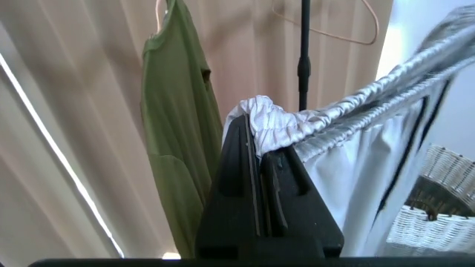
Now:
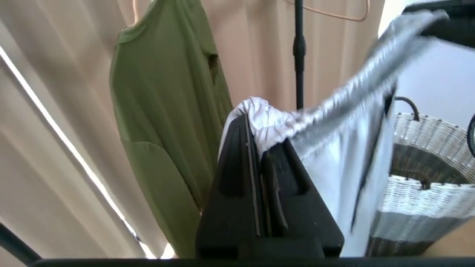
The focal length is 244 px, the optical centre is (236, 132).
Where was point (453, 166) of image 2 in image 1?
[457, 196]
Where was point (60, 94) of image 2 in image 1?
[56, 102]
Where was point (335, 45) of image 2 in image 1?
[339, 68]
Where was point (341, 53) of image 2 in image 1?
[344, 76]
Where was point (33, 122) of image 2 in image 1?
[23, 130]
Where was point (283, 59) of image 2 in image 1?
[288, 79]
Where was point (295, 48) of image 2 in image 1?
[299, 68]
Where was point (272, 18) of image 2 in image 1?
[279, 38]
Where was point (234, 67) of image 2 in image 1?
[238, 84]
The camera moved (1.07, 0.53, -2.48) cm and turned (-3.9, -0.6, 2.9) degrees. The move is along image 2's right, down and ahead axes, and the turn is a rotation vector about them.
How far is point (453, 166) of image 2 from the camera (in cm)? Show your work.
Same point in image 1: (457, 196)
Lens distortion: small
Corrected for the turn = (457, 196) rotated by (3.9, 0.6, -2.9) degrees = (461, 168)
Disparity in x = 461 - 453 = 8 px, too small to triangulate
Depth ≈ 76.9 cm
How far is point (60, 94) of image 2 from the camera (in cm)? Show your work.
Same point in image 1: (56, 102)
Lens distortion: small
Corrected for the turn = (56, 102) rotated by (3.9, 0.6, -2.9) degrees = (57, 94)
Disparity in x = 57 - 60 = -3 px, too small to triangulate
Depth ≈ 52.3 cm
